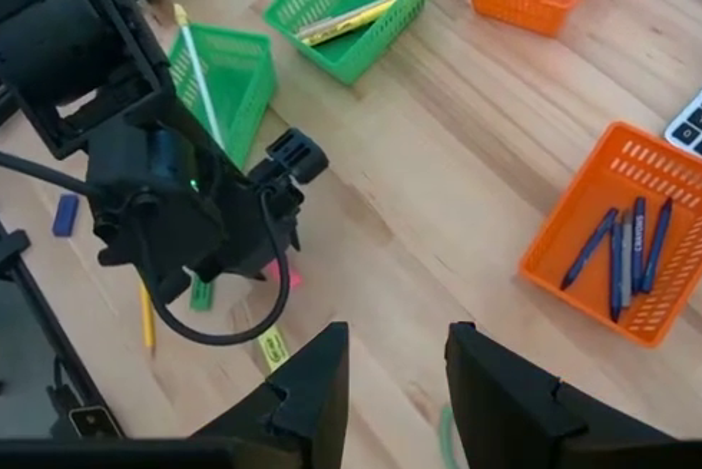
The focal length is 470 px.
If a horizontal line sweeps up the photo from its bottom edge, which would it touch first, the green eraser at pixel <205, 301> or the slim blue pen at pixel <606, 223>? the green eraser
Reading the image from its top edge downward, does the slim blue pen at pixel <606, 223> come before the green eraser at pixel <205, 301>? yes
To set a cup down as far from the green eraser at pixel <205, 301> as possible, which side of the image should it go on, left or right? right
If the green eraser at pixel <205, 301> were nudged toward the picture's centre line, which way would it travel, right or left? right
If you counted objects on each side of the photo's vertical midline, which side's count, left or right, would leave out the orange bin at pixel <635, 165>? left
